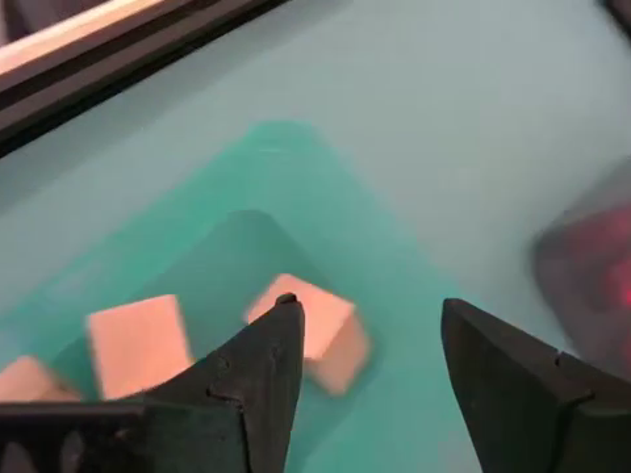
[request] If the gripper moves 0.06 meters in the direction it points, is it still short of the teal tray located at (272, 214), or not? (yes/no)
[reply] Yes.
[request] How far to the side of the end effector does the teal tray lie?
[reply] 0.042 meters left.
